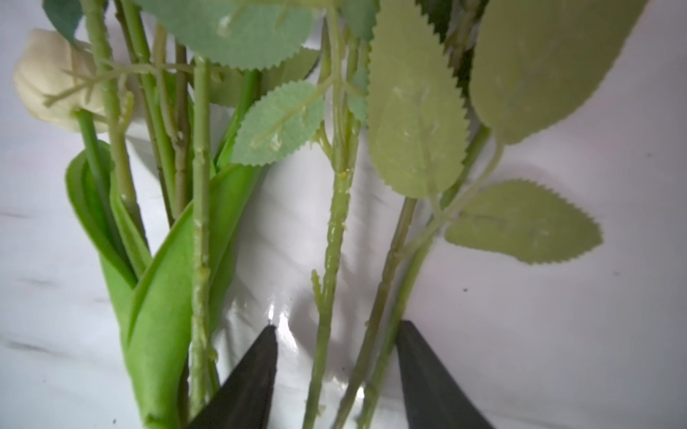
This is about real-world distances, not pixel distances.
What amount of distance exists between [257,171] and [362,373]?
89mm

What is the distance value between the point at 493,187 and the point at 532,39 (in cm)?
3.9

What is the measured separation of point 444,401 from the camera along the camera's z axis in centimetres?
6.3

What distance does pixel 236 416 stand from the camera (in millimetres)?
61

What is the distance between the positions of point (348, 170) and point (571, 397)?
0.363 feet

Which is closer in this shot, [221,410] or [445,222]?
[221,410]

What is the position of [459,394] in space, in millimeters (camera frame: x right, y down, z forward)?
(34, 48, 65)

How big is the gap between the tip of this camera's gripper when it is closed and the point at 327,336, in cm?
0.6

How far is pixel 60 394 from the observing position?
13.2cm

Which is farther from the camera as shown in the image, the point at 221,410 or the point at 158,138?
the point at 158,138

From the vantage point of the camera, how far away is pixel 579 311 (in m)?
0.086

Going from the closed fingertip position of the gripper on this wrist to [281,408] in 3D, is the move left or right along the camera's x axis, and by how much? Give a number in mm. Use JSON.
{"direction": "left", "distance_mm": 25}

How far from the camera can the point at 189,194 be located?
89mm

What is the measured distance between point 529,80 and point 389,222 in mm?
59

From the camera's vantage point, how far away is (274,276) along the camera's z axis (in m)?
0.107

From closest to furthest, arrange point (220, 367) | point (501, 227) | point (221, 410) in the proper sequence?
point (221, 410) < point (501, 227) < point (220, 367)

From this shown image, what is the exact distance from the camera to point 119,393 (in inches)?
4.91

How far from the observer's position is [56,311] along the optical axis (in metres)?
0.133

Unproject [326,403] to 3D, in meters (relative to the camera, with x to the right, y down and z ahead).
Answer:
(-0.004, 0.079, 0.103)

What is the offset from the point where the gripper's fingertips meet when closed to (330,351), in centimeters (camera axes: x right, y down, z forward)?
(-0.3, 0.8, 0.8)

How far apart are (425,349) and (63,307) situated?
0.616 ft

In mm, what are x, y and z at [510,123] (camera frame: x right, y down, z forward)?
(51, -23, 70)

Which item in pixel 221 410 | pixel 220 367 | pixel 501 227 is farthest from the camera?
pixel 220 367

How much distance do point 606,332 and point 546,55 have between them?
0.090 m

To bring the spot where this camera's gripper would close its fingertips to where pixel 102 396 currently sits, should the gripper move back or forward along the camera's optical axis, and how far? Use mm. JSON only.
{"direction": "forward", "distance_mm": 32}

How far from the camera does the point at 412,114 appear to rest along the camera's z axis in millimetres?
71
